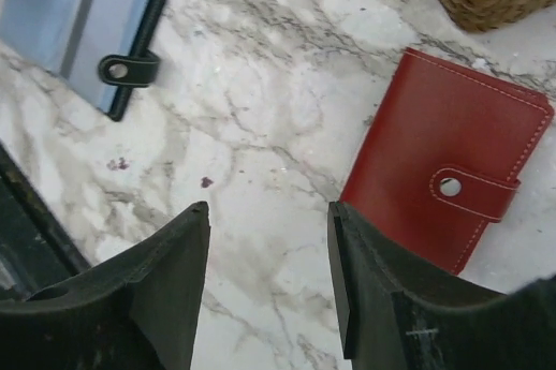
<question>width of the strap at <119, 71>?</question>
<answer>Around 2 cm across.</answer>
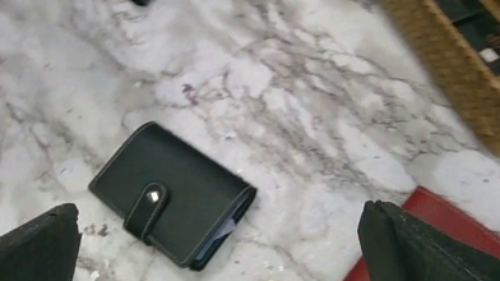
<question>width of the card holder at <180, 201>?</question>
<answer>Around 11 cm across.</answer>
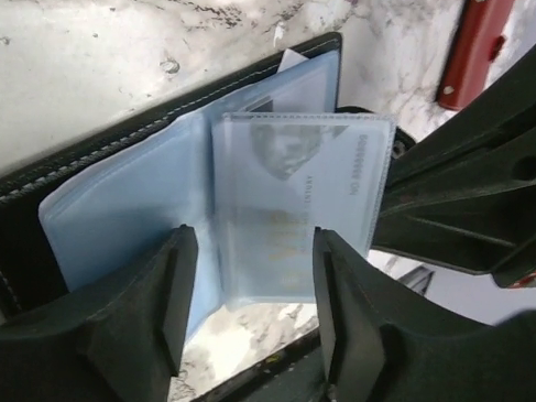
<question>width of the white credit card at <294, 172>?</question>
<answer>Around 6 cm across.</answer>
